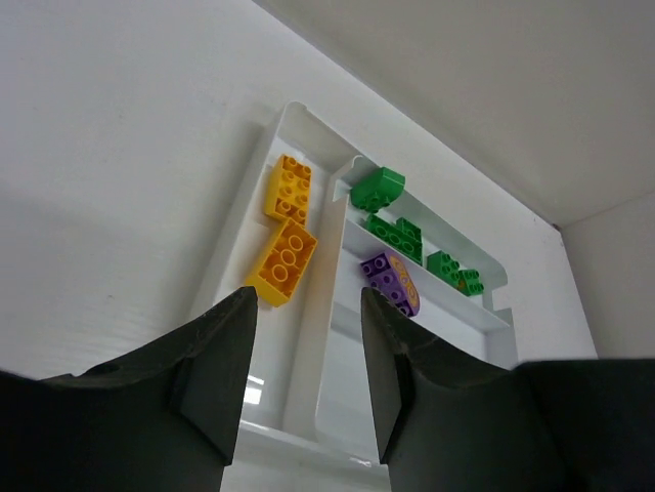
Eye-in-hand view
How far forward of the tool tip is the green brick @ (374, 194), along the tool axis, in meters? about 0.206 m
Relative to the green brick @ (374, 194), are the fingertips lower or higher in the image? lower
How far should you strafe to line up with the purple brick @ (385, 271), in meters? right by 0.057 m
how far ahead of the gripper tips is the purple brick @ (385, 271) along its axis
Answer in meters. about 0.132 m
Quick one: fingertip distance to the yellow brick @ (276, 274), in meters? about 0.152 m
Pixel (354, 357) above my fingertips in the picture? no
